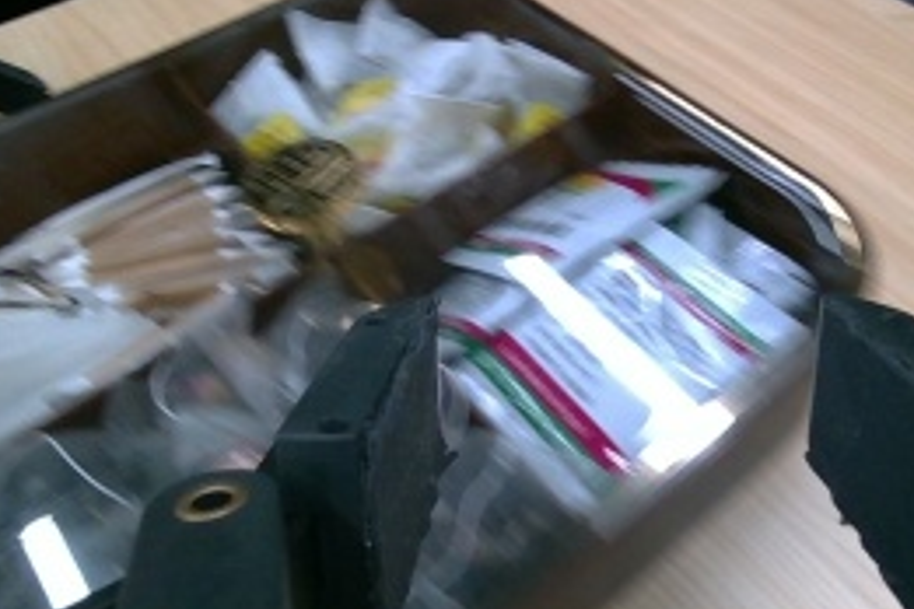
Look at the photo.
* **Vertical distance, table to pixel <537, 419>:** 4.8 centimetres
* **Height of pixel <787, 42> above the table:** 0.0 centimetres
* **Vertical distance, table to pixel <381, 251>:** 4.7 centimetres
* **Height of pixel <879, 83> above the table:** 0.0 centimetres
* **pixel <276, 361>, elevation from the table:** 5.2 centimetres
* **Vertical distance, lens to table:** 23.3 centimetres
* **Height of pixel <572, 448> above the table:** 4.8 centimetres
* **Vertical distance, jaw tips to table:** 13.9 centimetres
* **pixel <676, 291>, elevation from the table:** 5.3 centimetres
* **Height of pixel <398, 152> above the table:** 4.8 centimetres
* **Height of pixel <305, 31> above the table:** 5.4 centimetres
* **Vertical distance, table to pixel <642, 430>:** 4.8 centimetres
